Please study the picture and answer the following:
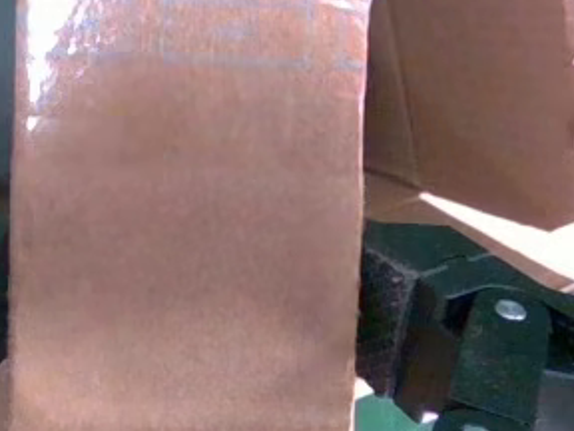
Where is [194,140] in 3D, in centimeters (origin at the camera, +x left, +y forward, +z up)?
(1.3, 12.3, 1.1)

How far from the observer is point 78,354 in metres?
0.126

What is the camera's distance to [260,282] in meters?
0.129

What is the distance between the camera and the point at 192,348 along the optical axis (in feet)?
0.423

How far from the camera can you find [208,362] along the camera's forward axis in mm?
130

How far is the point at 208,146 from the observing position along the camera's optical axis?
0.124 metres

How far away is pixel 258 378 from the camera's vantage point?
5.19 inches

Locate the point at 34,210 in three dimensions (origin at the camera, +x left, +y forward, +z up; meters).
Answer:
(0.036, 0.120, 0.001)

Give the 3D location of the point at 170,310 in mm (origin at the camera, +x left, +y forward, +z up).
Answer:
(17, 127, -14)

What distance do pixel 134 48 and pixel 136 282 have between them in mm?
34

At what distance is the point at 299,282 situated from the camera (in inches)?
5.14

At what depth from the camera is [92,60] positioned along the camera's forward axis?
0.387 ft

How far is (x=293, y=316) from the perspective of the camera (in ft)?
0.431
